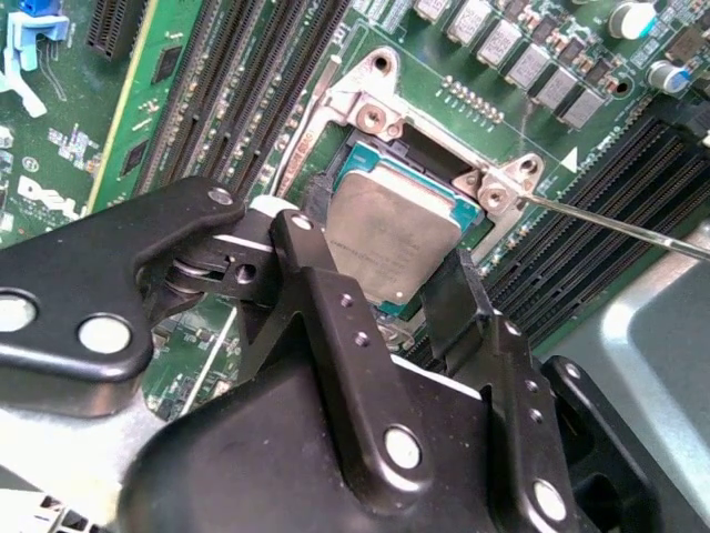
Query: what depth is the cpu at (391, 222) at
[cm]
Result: Maybe 14.1cm.
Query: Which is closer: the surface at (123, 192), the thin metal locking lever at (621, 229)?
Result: The thin metal locking lever at (621, 229), by the look of it.
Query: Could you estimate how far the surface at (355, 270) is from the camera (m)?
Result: The surface at (355, 270) sits about 0.153m away.
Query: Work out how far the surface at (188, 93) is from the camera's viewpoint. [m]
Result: I'd estimate 0.128m.
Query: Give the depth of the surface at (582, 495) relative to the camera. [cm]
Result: Maybe 9.6cm.
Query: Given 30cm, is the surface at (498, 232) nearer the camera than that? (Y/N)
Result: Y
